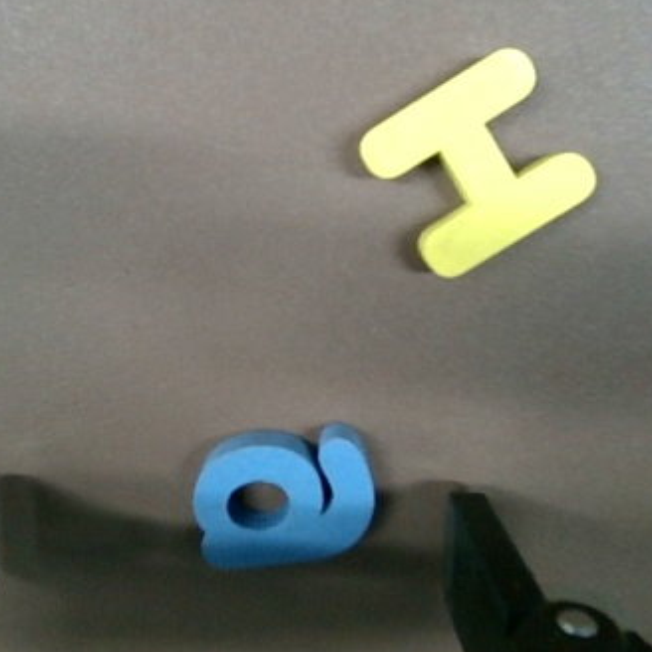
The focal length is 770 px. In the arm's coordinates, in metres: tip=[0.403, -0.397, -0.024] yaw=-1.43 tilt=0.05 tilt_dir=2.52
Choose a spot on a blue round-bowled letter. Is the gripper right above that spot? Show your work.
Blue round-bowled letter: at (283, 499)
Where the gripper would land: (220, 528)
Error right in the picture ≈ 0.014 m
Error up in the picture ≈ 0.013 m
Picture right, in the arm's axes = (cos(yaw), sin(yaw)) = (cos(-1.43), sin(-1.43)) = (0.140, -0.990)
Picture up, in the arm's axes = (-sin(yaw), cos(yaw)) = (0.990, 0.140)
Move = error right × picture right + error up × picture up = 0.014 × (0.140, -0.990) + 0.013 × (0.990, 0.140) = (0.015, -0.012) m
New position = tip + move = (0.403, -0.397) + (0.015, -0.012) = (0.418, -0.409) m
Length of the move = √(0.015² + (-0.012)²) = 0.019 m
Lined up (within 0.02 m)? 0.019 < 0.02, so yes
